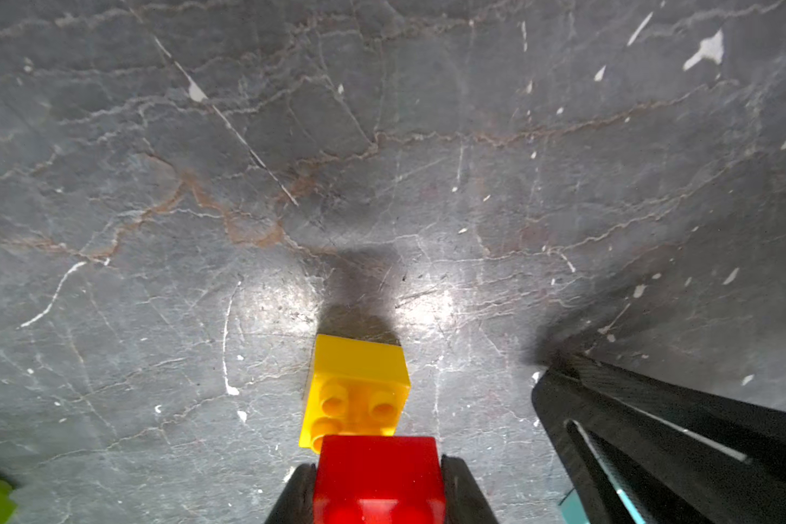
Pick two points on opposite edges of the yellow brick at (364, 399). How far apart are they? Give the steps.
True size ≈ 3.1 cm
Edge pixels: (307, 391), (404, 406)
Size in pixels = √((404 − 307)² + (406 − 391)²) = 98 px
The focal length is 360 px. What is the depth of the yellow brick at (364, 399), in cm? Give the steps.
Depth = focal length × true size / size in pixels = 360 × 3.1 / 98 = 11.4 cm
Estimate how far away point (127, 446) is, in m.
0.141
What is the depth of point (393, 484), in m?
0.083
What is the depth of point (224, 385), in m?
0.133
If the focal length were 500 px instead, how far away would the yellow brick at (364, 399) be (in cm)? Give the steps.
Depth = focal length × true size / size in pixels = 500 × 3.1 / 98 = 15.8 cm
